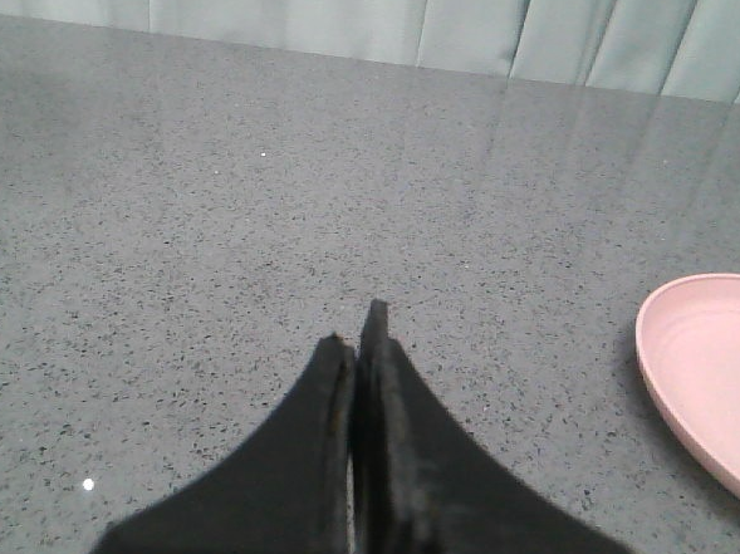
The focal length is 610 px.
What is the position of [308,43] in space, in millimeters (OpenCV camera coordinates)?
(-73, -279, 722)

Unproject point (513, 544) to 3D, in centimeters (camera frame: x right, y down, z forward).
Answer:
(1.3, 2.5, 5.9)

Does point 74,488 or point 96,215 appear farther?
point 96,215

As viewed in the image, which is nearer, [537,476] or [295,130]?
[537,476]

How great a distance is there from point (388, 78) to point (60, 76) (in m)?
0.335

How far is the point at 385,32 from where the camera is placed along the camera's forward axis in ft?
2.334

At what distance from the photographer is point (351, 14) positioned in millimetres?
700

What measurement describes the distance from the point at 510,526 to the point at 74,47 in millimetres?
725

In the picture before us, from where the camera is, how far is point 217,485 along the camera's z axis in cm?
6.9

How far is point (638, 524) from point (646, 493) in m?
0.018

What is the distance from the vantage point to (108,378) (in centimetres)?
30.4

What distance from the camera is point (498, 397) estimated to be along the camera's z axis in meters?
0.324

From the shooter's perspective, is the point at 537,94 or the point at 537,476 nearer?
the point at 537,476

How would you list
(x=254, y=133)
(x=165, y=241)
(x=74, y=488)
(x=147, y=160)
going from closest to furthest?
(x=74, y=488) < (x=165, y=241) < (x=147, y=160) < (x=254, y=133)

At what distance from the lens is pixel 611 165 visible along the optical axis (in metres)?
0.569

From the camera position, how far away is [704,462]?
11.30 inches

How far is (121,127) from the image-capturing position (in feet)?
1.694

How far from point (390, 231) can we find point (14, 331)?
0.777 feet

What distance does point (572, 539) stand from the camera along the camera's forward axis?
0.062 m

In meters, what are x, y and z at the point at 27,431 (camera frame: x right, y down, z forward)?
(-0.151, 0.068, 0.276)

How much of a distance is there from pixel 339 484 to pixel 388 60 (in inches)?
28.02

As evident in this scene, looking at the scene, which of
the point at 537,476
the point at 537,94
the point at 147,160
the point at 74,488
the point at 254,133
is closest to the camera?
the point at 74,488

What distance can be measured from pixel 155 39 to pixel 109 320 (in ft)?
1.583
